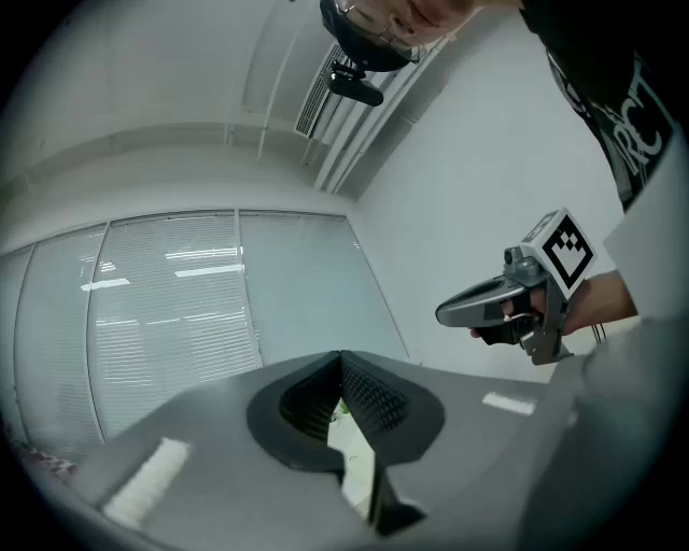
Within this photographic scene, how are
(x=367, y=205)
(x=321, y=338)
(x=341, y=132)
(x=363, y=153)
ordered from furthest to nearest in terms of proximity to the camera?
(x=367, y=205)
(x=363, y=153)
(x=341, y=132)
(x=321, y=338)

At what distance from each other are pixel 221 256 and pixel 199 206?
497 mm

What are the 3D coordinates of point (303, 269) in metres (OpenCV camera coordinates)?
(-0.305, -0.044, 1.199)

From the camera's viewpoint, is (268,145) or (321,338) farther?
(268,145)

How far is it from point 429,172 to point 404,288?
106.7cm

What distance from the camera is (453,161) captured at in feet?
3.297

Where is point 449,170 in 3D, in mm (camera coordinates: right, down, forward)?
(859, -854, 1045)

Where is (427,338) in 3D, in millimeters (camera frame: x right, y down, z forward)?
(709, 532, 1226)

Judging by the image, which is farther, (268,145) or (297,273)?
(268,145)

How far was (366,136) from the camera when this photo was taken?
4.248ft

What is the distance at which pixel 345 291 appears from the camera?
1.291m

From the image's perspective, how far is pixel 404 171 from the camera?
1.374m

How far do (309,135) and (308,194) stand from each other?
1.952 ft

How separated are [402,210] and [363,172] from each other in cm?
81.7

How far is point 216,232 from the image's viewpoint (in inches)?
38.45

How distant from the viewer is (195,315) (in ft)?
2.317

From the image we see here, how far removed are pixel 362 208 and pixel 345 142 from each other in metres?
0.738

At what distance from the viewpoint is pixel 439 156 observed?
1087 millimetres

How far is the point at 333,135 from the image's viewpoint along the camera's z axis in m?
1.275

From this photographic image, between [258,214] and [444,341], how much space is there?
1.836m

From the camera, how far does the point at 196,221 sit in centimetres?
92.3

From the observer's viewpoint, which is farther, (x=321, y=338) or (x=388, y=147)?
(x=388, y=147)

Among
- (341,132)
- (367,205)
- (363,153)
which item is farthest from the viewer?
(367,205)
